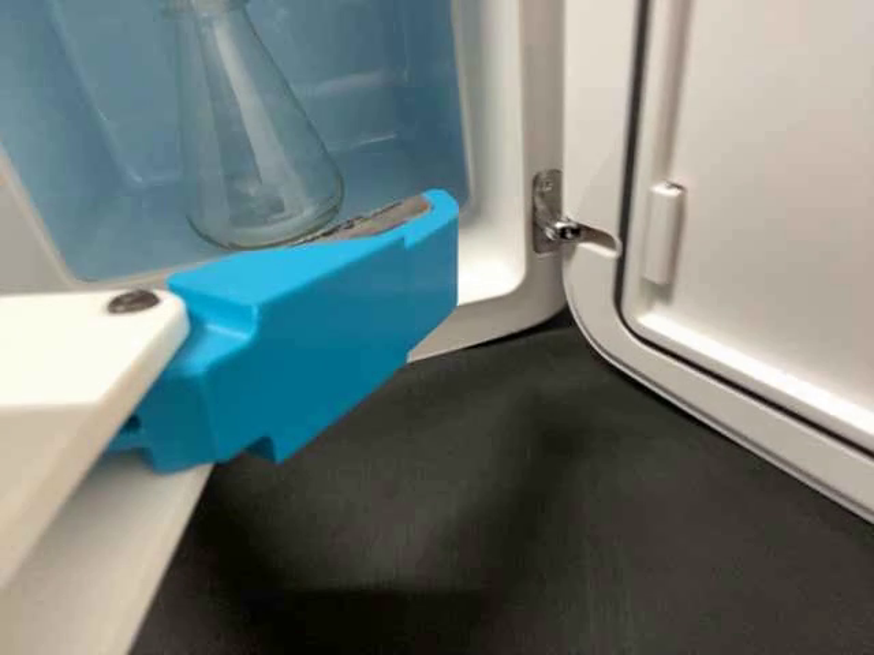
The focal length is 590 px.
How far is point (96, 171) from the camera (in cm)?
34.5
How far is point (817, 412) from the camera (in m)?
0.177
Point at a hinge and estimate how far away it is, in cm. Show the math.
Pixel: (553, 228)
Edge pixels: (556, 169), (560, 243)
Size in pixels = √((560 − 556)² + (243 − 169)²) = 74 px
Real size ≈ 2.7 cm
Depth = focal length × real size / size in pixels = 590 × 2.7 / 74 = 21.5 cm
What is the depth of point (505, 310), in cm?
25.9
